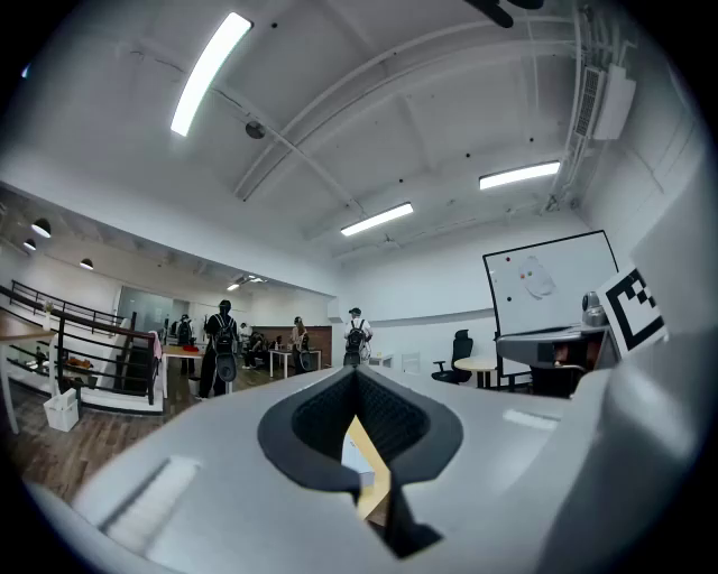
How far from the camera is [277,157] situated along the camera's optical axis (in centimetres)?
200.3

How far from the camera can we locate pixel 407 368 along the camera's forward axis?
2.85 m

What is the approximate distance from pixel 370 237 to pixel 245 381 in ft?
15.30

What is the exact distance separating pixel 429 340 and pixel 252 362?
543.4 centimetres

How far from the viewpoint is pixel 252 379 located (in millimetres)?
3565

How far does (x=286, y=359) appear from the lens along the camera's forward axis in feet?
12.40

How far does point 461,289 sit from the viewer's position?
301.6cm

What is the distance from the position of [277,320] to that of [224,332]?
4.15 meters

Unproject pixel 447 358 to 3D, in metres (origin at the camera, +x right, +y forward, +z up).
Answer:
(1.811, 2.917, -1.455)

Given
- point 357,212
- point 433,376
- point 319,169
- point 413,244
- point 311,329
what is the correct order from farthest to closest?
1. point 311,329
2. point 413,244
3. point 357,212
4. point 433,376
5. point 319,169

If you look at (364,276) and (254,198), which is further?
(364,276)

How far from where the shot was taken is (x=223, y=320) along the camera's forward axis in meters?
2.34

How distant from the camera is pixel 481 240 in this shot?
9.665 feet

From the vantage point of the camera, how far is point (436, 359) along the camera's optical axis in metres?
3.02

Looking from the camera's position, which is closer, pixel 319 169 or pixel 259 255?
pixel 319 169

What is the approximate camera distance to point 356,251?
4.24 m

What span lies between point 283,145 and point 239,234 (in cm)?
162.8

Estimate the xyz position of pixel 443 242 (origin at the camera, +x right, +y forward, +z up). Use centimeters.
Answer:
(194.9, 339.4, 90.8)

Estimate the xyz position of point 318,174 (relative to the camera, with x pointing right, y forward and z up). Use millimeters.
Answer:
(-591, 2437, 1789)

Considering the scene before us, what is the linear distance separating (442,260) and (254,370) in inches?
238.27

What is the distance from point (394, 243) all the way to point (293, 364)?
16.408ft

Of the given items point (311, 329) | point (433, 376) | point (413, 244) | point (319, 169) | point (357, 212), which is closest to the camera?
point (319, 169)

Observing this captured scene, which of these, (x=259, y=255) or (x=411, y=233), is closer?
(x=259, y=255)
